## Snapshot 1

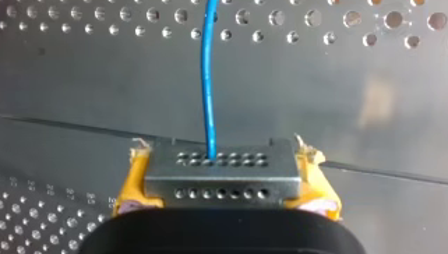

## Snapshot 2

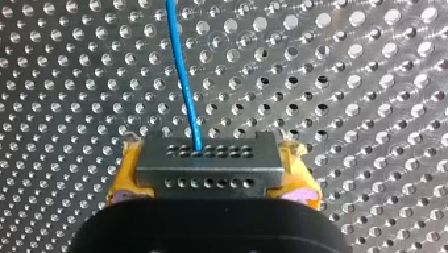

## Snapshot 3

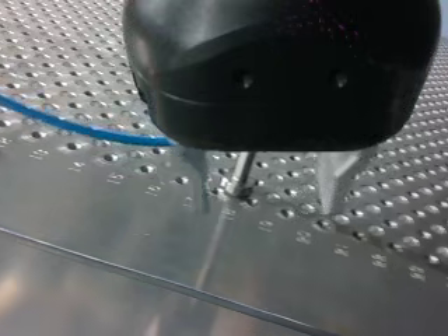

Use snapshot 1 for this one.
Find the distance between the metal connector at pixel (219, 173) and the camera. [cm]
11.8 centimeters
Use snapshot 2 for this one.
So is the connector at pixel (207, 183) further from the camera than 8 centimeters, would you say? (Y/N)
Y
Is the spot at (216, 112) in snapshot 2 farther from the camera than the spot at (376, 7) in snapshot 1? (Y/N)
Y
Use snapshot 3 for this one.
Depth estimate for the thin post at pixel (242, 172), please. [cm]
22.5 centimeters
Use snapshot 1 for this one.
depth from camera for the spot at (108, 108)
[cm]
29.5 centimeters
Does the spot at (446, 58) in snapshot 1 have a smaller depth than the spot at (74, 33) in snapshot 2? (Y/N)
Y
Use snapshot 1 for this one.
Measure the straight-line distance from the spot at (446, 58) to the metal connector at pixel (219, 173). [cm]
14.9 centimeters
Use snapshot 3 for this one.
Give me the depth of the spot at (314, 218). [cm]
22.7 centimeters
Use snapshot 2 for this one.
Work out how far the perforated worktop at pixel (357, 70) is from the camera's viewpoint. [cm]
26.0 centimeters
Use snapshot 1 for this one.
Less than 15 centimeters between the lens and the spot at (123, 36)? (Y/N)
N
